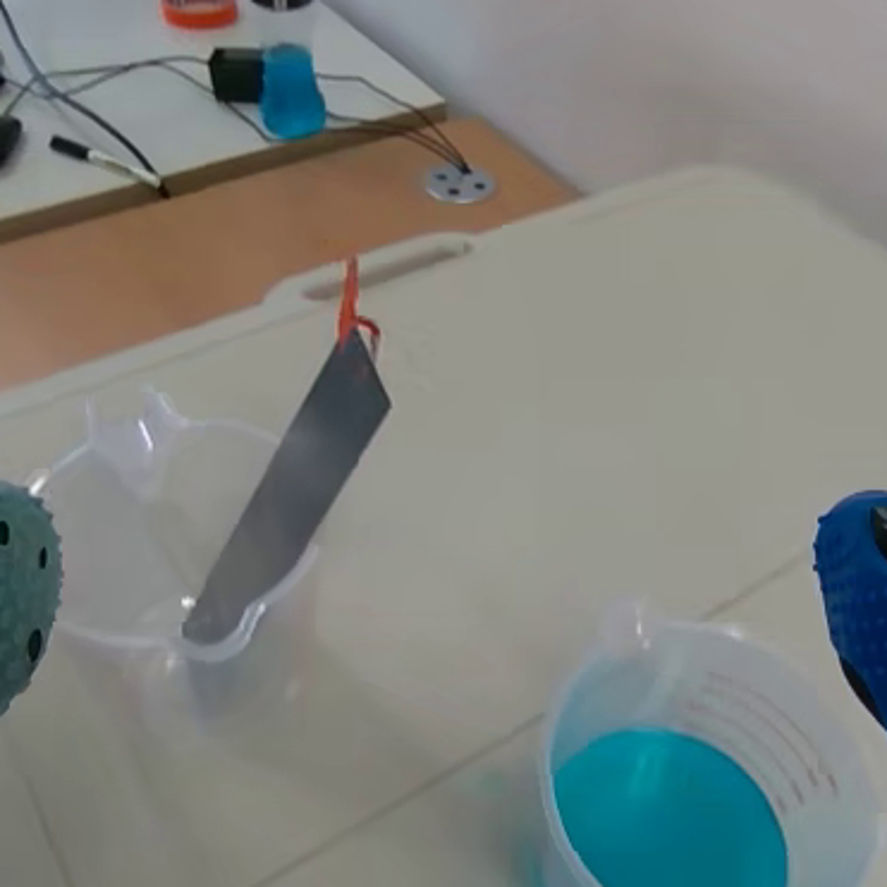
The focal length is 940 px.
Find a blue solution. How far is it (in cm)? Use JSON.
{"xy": [290, 106], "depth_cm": 97.2}
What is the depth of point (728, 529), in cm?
41.3
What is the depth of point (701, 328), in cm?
50.3
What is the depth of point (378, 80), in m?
1.077
